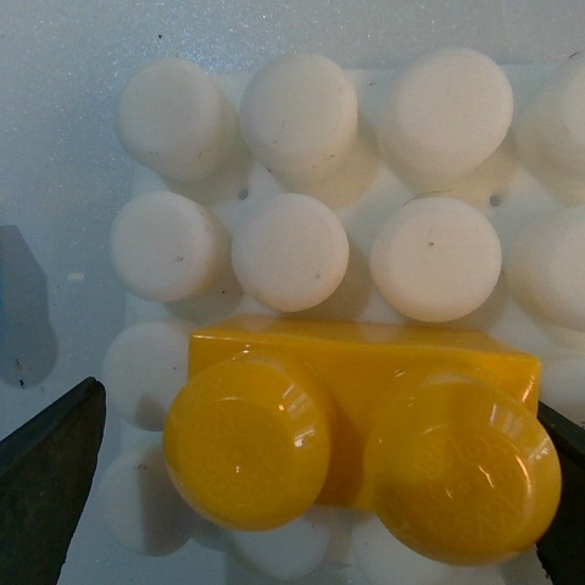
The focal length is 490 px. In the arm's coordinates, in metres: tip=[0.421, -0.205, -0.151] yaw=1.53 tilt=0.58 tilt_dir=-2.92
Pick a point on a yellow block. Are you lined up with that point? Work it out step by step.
Yellow block: pixel (406, 423)
Spot straight below the gripper: (299, 401)
Gap right in the image ≈ 0.017 m
Gap up in the image ≈ 0.004 m
Image right, in the arm's axes = (cos(yaw), sin(yaw)) = (cos(1.53), sin(1.53)) = (0.041, 0.999)
Image up, in the arm's axes = (-sin(yaw), cos(yaw)) = (-0.999, 0.041)
Move = gap right · image right + gap up · image up = 0.017 · (0.041, 0.999) + 0.004 · (-0.999, 0.041) = (-0.003, 0.017) m
Target = tip + move = (0.421, -0.205) + (-0.003, 0.017) = (0.418, -0.188) m
Length of the move = √((-0.003)² + 0.017²) = 0.017 m
Lined up (within 0.02 m)? 0.017 < 0.02, so yes
